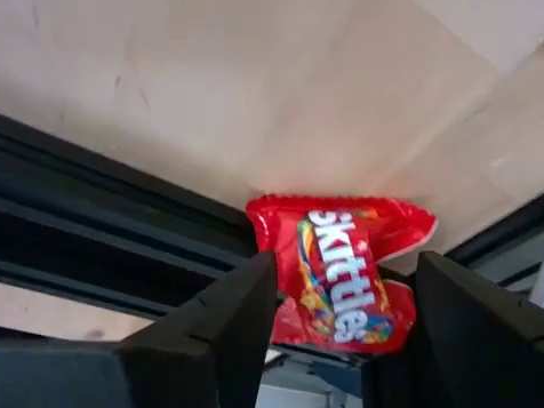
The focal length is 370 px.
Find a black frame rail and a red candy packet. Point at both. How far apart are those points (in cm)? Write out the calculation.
Black frame rail: at (86, 178), depth: about 11.2 cm
Red candy packet: at (343, 244), depth: about 12.5 cm
Gap in the image plane: about 8.2 cm
Depth gap = 12.5 - 11.2 = 1.3 cm
Distance = sqrt(gap in the image plane^2 + depth gap^2) = sqrt(8.2^2 + 1.3^2) = 8.3 cm
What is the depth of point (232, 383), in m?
0.07
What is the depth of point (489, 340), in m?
0.07
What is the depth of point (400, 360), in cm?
14.6
